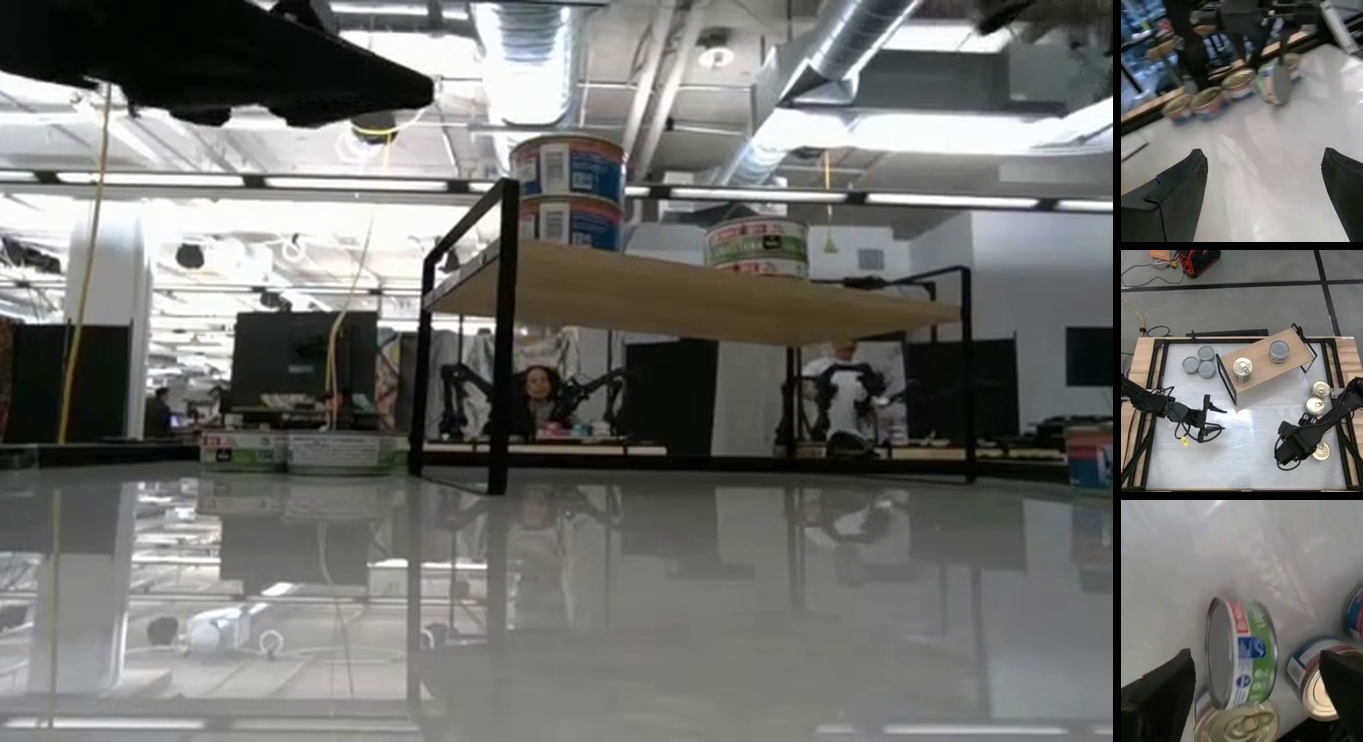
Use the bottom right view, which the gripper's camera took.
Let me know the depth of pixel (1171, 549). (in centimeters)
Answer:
17.6
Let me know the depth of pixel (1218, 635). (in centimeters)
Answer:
16.4
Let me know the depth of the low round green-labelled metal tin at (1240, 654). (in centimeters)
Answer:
13.1
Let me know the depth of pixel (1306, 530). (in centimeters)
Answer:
20.4
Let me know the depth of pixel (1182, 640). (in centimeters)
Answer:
20.5
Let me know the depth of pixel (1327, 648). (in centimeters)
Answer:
22.1
